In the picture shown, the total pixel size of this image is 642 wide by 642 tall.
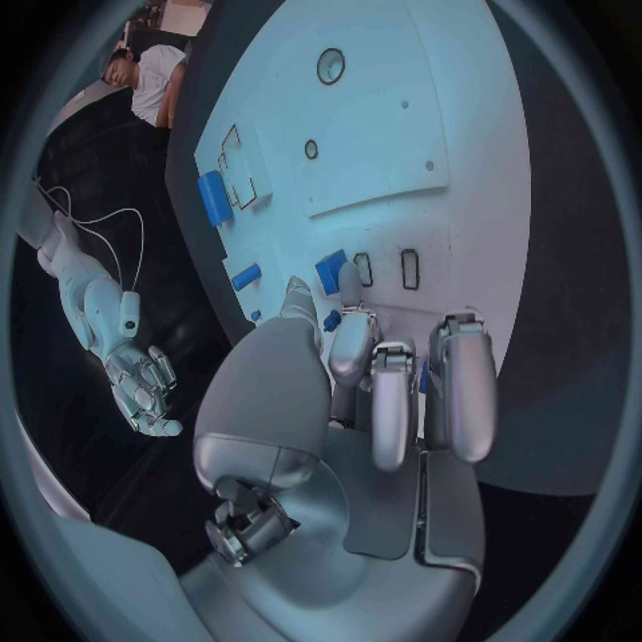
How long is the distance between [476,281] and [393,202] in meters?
0.071

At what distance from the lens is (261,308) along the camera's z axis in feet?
0.898

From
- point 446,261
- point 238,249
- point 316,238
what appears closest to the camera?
point 446,261

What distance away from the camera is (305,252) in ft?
0.585

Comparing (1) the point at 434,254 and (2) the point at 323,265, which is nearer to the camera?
(1) the point at 434,254

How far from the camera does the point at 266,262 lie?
0.214 metres

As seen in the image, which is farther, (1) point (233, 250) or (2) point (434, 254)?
(1) point (233, 250)

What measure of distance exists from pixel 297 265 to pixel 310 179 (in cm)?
8.0

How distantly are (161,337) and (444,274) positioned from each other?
3.292ft

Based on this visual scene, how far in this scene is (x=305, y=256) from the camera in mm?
181

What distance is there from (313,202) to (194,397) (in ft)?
3.553

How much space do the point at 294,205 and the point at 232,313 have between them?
346 millimetres

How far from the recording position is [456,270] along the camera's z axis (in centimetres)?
10.2

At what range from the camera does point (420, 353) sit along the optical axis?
0.149m

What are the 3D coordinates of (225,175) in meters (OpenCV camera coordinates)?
(-0.124, -0.146, 0.180)

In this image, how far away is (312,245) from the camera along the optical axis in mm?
164

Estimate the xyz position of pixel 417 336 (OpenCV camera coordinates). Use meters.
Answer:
(0.079, 0.010, 0.144)

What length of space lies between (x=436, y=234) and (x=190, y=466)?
3.183 ft

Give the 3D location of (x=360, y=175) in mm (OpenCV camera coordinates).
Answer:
(24, -77, 105)

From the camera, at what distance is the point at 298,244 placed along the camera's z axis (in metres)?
0.179

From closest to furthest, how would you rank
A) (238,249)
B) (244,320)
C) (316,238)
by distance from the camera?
(316,238) < (238,249) < (244,320)

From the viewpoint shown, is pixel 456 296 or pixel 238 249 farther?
pixel 238 249

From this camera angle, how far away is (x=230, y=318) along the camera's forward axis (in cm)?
45.4
